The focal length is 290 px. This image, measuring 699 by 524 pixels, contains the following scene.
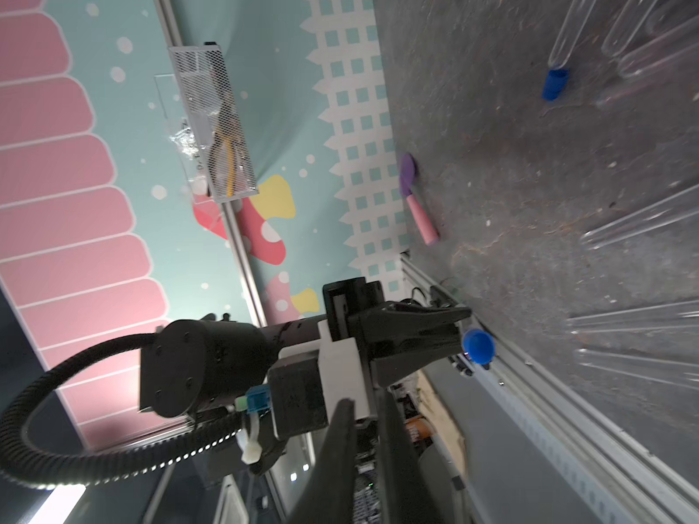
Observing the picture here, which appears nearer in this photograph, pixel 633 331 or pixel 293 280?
pixel 633 331

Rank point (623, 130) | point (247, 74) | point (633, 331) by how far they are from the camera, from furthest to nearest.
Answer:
point (247, 74)
point (633, 331)
point (623, 130)

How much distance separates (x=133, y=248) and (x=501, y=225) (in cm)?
78.7

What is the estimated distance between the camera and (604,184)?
0.715ft

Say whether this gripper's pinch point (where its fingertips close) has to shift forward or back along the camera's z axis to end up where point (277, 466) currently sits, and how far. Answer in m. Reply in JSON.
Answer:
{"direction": "back", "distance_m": 0.024}

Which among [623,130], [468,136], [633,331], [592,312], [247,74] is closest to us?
[623,130]

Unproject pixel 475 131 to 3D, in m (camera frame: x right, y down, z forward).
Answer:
(0.161, -0.154, 0.360)

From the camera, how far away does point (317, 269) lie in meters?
0.806

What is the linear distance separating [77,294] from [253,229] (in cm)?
42.4

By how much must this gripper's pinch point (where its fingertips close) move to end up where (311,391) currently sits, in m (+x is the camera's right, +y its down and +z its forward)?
(-0.023, 0.008, 0.042)

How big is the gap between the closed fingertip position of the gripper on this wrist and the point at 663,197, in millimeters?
236

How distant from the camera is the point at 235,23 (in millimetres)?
639

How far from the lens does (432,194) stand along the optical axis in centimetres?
53.1

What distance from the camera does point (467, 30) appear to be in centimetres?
33.1

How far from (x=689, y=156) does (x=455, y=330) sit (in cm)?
17.4

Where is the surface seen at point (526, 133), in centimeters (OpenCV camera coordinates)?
(17.8, -12.0, 28.2)

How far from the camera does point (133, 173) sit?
681mm

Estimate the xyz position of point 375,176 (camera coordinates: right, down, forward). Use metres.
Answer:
(0.072, -0.212, 0.769)

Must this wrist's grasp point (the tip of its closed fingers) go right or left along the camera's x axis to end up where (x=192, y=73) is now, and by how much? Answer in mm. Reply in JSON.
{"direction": "left", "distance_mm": 290}

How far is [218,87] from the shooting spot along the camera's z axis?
0.552 m

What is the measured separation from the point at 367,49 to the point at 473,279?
573 mm

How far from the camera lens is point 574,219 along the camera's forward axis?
252 mm

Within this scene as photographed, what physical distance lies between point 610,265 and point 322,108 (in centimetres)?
65.5

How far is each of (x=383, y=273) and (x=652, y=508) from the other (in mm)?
640

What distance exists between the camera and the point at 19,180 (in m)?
0.651

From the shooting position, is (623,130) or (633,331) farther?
(633,331)

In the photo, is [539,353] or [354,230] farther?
[354,230]
